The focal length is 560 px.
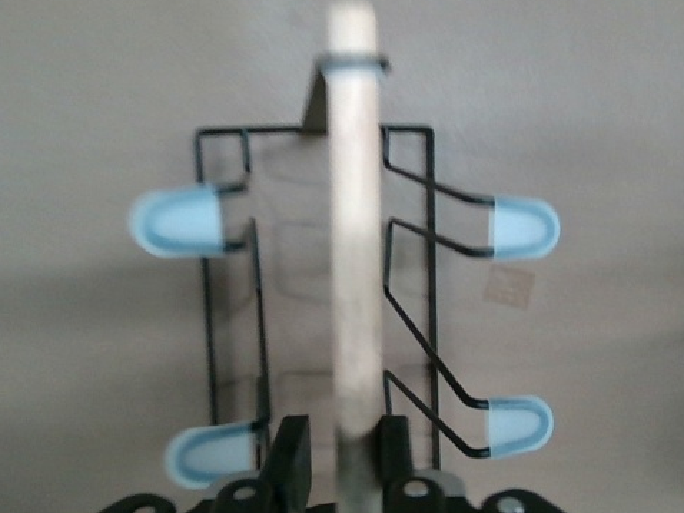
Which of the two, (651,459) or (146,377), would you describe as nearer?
(146,377)

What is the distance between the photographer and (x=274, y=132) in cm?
31.3

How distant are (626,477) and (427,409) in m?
0.15

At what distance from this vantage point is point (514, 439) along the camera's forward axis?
17.2cm

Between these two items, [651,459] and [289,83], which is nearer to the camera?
[289,83]

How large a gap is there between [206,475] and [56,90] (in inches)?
9.02

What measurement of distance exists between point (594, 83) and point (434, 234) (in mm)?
137

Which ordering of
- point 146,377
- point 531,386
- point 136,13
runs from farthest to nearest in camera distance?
1. point 531,386
2. point 146,377
3. point 136,13

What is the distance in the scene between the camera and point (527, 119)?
326 mm

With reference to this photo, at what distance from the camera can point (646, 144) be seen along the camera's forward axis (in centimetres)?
33.5

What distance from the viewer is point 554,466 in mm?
356

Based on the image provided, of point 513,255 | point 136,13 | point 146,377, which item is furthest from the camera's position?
point 146,377

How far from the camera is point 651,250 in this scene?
13.56 inches

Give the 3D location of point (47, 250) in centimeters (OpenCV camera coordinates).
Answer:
(-15.9, -0.4, 31.1)

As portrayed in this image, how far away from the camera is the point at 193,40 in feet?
1.00

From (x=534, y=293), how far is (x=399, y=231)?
9.5 cm

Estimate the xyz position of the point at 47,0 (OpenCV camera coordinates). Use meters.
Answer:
(-0.154, -0.134, 0.295)

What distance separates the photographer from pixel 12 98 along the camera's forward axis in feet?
0.98

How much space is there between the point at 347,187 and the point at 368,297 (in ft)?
0.10

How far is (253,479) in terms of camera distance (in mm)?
127

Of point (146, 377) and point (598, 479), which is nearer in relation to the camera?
point (146, 377)

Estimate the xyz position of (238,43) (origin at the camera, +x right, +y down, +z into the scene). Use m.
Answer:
(-0.057, -0.118, 0.307)

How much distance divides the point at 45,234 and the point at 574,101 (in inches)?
12.40
